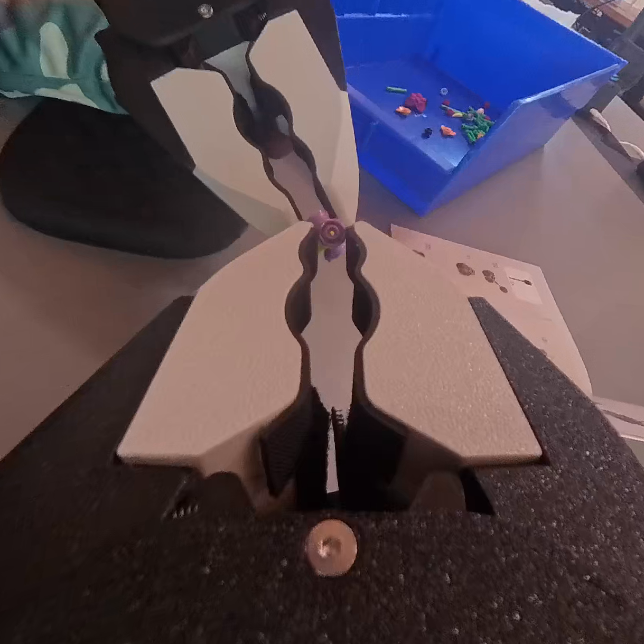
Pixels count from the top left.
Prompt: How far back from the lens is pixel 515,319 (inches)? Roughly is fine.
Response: 10 inches

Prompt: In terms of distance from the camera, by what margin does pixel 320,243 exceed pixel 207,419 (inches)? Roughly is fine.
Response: 3 inches

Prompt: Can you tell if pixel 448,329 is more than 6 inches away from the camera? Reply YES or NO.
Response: NO

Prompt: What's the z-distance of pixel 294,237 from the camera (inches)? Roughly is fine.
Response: 5 inches

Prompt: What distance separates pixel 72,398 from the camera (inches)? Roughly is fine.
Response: 3 inches

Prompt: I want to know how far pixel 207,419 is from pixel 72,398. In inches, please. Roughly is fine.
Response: 1 inch

